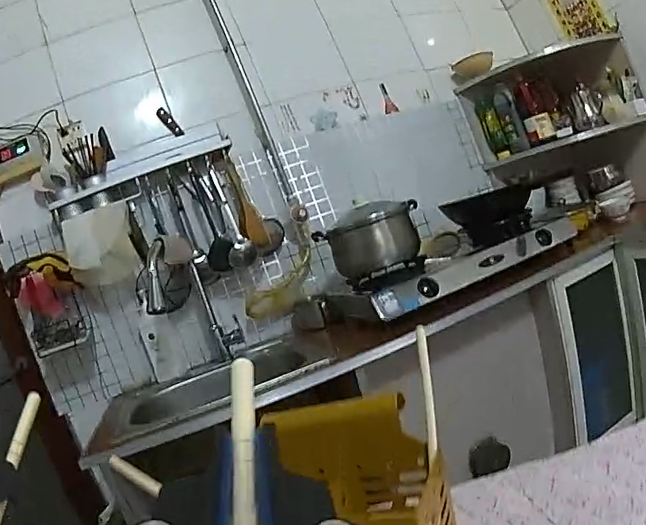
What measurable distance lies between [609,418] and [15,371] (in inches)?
74.50

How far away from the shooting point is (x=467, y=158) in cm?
182.2

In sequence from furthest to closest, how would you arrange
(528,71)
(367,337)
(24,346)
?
(528,71) > (24,346) > (367,337)

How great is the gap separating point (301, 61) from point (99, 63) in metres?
0.699

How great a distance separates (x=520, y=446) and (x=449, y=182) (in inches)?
38.46

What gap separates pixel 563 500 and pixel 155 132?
4.892ft

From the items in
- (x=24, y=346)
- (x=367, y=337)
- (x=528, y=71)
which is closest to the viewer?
(x=367, y=337)

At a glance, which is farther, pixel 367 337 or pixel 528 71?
pixel 528 71

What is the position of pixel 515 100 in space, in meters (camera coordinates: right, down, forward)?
(0.742, -0.615, 1.681)

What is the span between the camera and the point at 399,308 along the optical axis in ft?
3.646

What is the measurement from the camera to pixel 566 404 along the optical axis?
1.232m

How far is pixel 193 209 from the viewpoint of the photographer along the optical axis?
1421 millimetres

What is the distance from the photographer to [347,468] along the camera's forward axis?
31.0 centimetres

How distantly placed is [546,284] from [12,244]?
1.576 meters

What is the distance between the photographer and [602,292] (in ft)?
4.128

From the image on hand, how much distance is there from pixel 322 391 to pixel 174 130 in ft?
3.090

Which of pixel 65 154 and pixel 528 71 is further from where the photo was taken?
pixel 528 71

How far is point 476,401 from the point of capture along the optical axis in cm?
117.7

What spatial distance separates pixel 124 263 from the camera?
1.313m

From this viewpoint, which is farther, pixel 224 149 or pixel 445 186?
pixel 445 186

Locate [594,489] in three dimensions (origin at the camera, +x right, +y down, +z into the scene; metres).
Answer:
(0.237, 0.178, 0.333)

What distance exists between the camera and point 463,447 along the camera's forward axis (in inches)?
45.78

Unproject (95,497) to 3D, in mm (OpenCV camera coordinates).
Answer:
(-737, 778, 1358)
